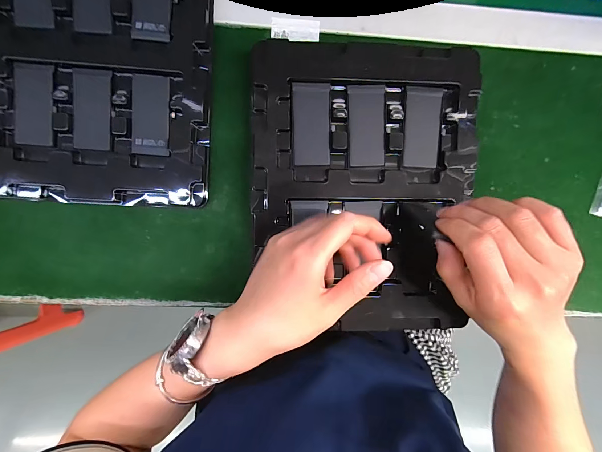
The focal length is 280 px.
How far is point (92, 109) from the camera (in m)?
0.276
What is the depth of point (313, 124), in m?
0.269
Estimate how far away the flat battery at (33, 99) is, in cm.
27.7
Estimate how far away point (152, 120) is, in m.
0.279
